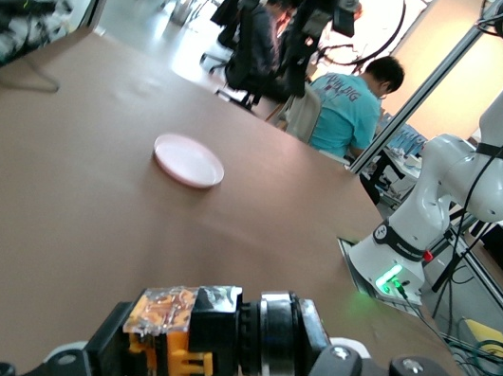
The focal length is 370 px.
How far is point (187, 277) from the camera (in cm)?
62.4
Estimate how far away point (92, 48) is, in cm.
115.2
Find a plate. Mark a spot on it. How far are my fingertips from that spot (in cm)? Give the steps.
Where the fingertips would meet: pixel (216, 316), depth ≈ 16.4 cm
Plate: pixel (184, 158), depth ≈ 91.4 cm
Forward = object depth − fingertip depth = 91.4 − 16.4 = 75.0 cm
Right of the fingertips ≈ -12.5 cm
Down from the fingertips ≈ -10.9 cm
Total distance = √(forward² + right² + down²) = √(75.0² + (-12.5)² + (-10.9)²) = 76.8 cm
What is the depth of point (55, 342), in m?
0.434
